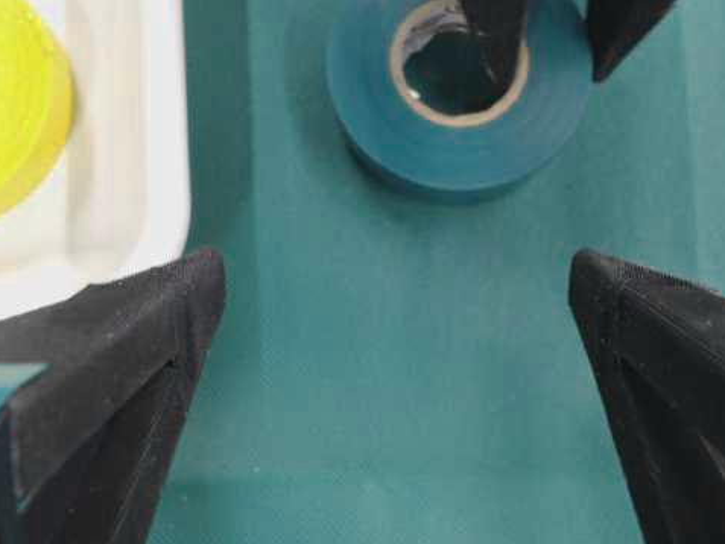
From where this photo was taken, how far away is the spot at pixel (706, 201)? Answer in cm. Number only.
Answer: 26.8
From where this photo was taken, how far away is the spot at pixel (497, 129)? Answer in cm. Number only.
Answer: 24.3
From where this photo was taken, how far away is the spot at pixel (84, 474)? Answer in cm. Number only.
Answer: 13.4
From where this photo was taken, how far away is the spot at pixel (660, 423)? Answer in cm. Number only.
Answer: 13.4
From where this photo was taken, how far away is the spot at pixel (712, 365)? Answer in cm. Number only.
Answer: 10.5
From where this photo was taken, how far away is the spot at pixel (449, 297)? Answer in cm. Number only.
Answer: 26.5
